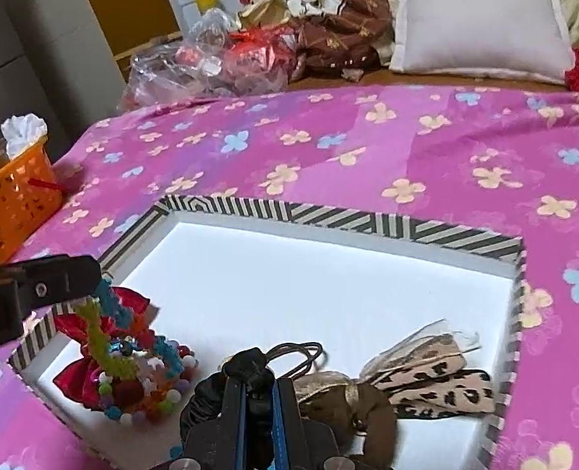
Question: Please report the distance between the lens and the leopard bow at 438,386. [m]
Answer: Depth: 0.179 m.

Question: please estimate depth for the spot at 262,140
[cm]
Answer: That's 53.0 cm.

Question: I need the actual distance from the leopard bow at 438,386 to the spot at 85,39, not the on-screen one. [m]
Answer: Around 1.636 m.

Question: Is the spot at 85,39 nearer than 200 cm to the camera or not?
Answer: Yes.

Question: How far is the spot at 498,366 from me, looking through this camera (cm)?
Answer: It's 19.4 cm away.

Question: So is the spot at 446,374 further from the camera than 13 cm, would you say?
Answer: Yes.

